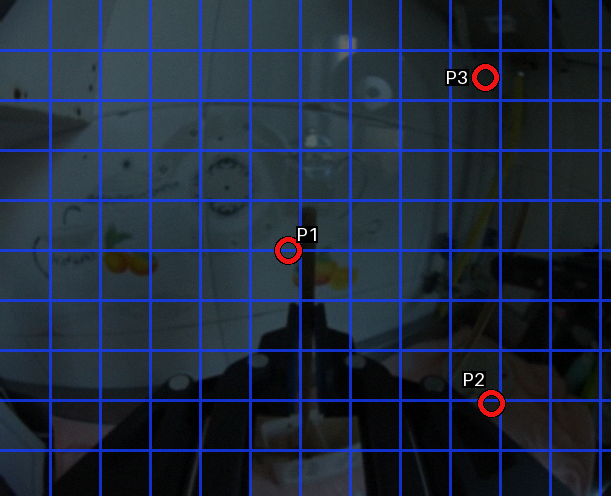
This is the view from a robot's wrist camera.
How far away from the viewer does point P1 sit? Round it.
30 centimeters

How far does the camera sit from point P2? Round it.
35 centimeters

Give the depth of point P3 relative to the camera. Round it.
34 centimeters

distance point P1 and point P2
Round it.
53 centimeters

